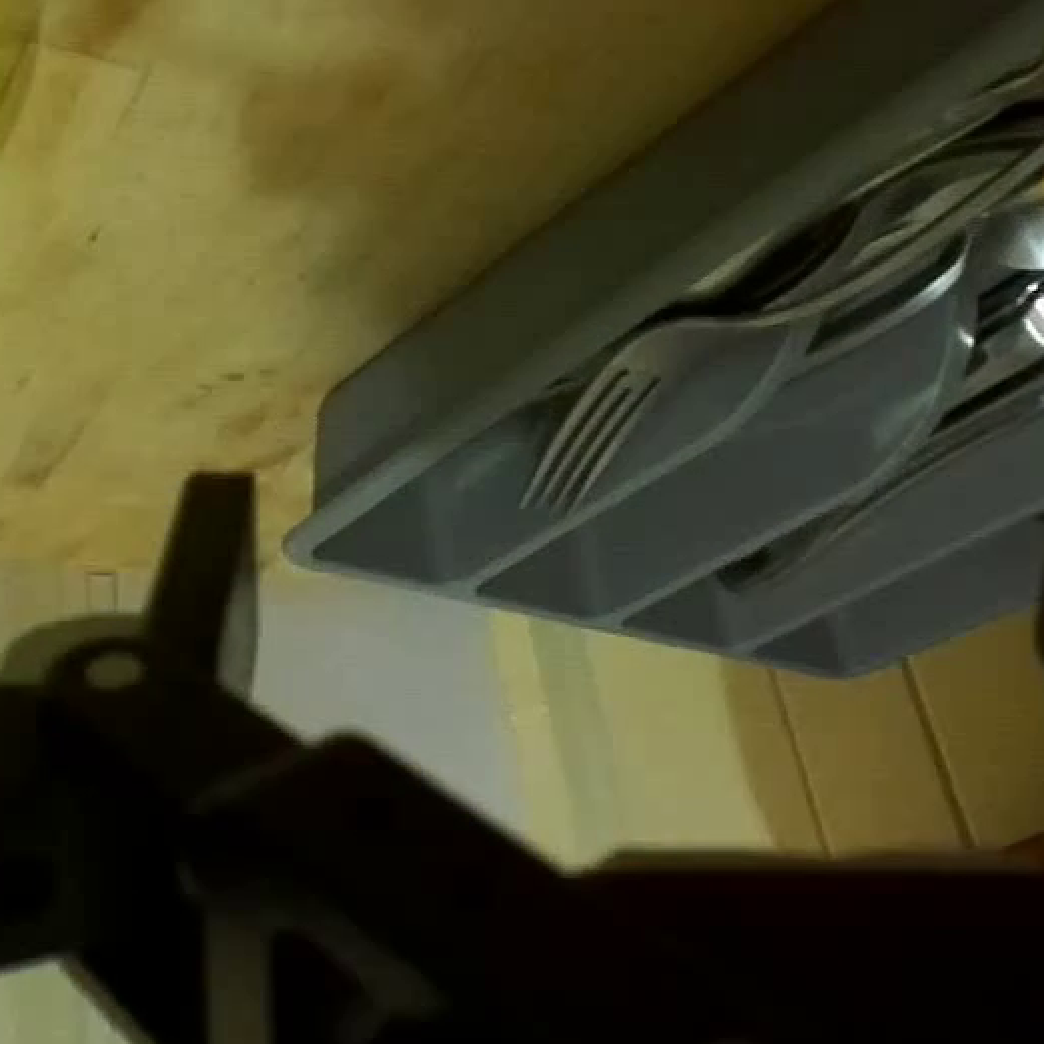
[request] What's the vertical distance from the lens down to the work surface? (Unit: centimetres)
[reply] 19.7 centimetres
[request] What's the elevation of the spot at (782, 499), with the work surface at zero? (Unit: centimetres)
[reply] 4.0 centimetres
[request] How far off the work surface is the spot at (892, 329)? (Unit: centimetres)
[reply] 1.5 centimetres
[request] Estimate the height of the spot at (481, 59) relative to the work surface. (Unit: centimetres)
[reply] 0.0 centimetres
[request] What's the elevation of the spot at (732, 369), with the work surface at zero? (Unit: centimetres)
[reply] 3.4 centimetres
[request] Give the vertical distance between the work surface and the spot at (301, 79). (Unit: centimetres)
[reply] 0.0 centimetres
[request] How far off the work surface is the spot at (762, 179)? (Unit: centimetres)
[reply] 3.4 centimetres
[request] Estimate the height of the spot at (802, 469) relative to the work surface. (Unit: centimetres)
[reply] 3.6 centimetres
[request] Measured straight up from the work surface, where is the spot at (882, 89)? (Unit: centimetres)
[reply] 3.4 centimetres
